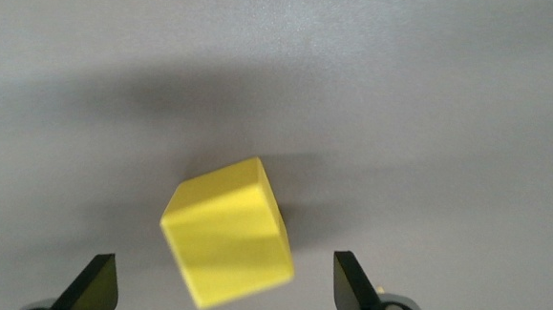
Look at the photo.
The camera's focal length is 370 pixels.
For alignment with the yellow block seen at (223, 227), how should the TCP move sideways and vertically in the tool frame? -> 0.001 metres left and 0.015 metres up, roughly.
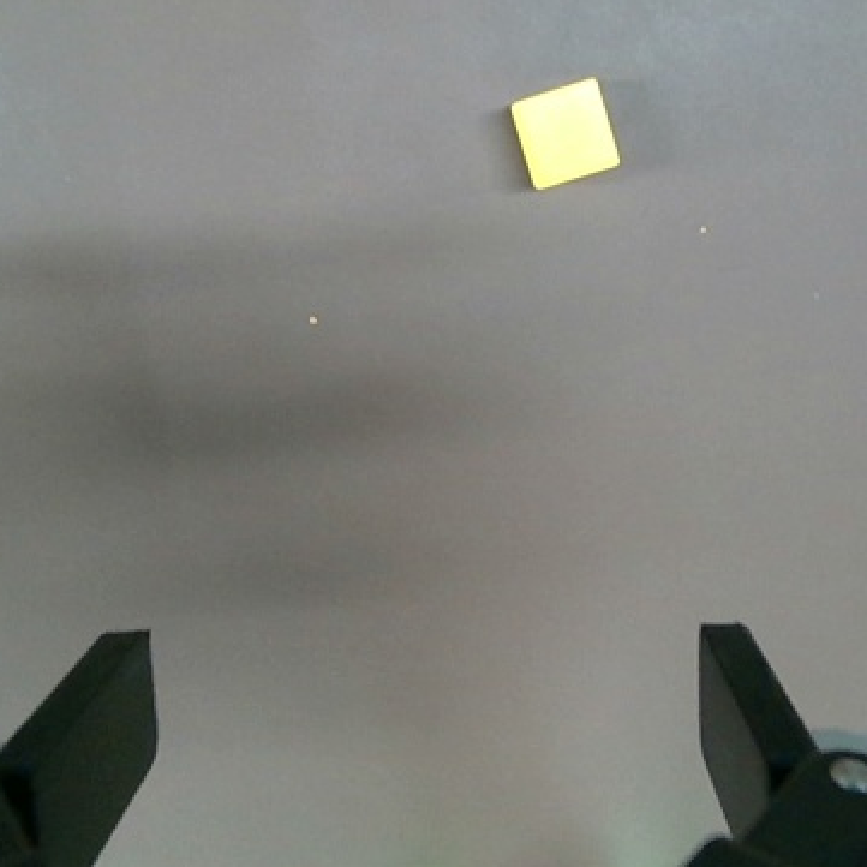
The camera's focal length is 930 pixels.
For alignment with the yellow block seen at (560, 123), how should the TCP move sideways and vertically in the tool frame? -> 0.053 metres right and 0.118 metres up, roughly.
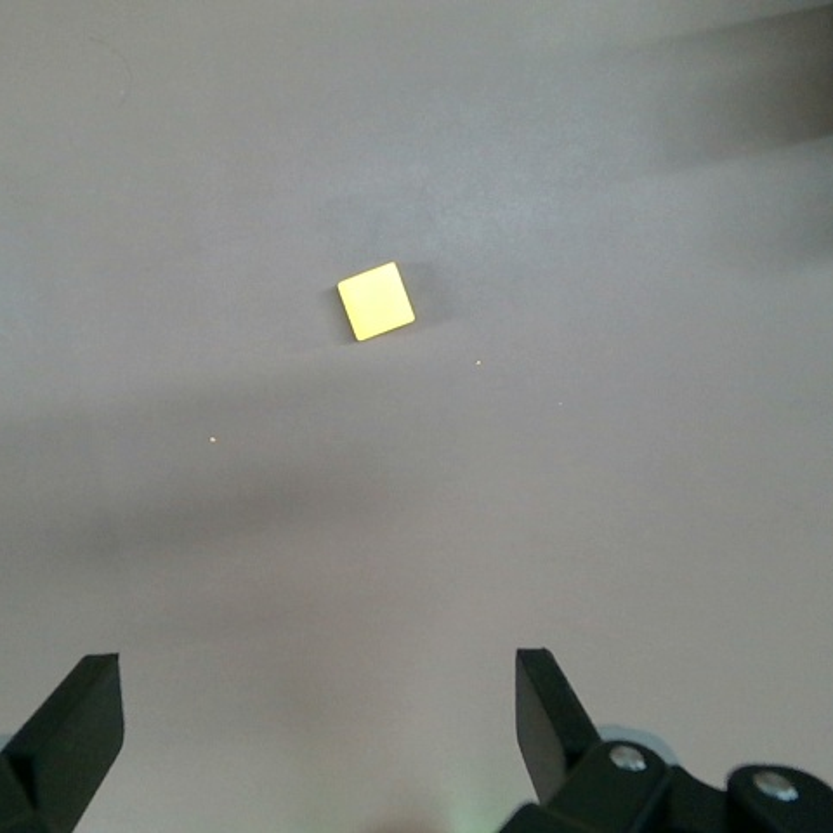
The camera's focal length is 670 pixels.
For alignment with the yellow block seen at (377, 302), how should the TCP move sideways and vertically in the tool frame? -> 0.025 metres right and 0.108 metres up, roughly.
